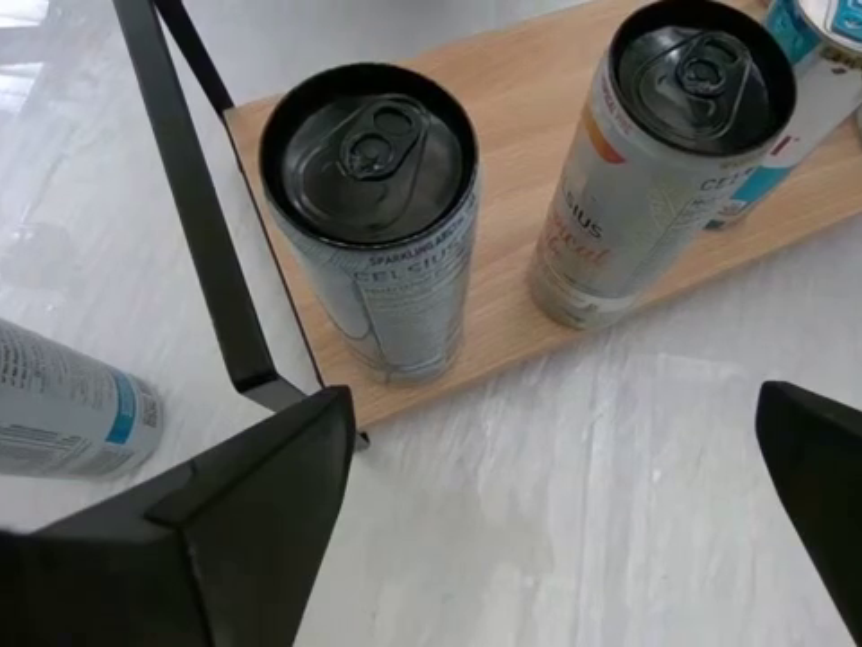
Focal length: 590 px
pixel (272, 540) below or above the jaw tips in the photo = Below
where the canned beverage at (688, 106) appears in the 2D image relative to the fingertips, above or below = Above
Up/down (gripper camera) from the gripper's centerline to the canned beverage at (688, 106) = Up
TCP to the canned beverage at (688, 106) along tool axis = 0.08 metres
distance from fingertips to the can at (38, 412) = 0.21 metres
